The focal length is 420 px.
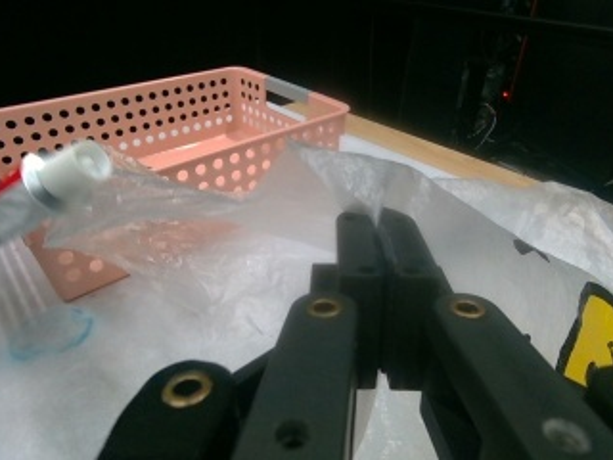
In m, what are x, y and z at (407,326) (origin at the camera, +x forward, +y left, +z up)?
(0.077, -0.019, -0.018)

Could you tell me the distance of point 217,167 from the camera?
0.337 m

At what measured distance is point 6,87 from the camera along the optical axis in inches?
32.28

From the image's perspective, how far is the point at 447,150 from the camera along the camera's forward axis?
1.789ft

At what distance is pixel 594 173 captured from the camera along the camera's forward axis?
1563 mm

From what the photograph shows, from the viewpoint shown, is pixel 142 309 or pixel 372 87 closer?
pixel 142 309

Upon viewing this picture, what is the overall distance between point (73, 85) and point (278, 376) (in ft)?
3.341

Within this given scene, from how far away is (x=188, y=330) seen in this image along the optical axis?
0.933ft

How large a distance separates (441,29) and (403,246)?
5.793 ft

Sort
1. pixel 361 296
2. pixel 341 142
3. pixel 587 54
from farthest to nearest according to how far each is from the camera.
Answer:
pixel 587 54
pixel 341 142
pixel 361 296

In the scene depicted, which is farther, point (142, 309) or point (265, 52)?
point (265, 52)

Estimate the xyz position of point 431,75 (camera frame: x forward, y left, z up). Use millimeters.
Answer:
(1688, -522, 639)

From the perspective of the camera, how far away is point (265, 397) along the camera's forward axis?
54 mm

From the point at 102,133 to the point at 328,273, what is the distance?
0.457 metres

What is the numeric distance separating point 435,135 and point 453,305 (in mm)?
1905

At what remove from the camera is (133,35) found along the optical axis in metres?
0.947

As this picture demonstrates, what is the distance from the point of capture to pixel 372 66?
1.551 m
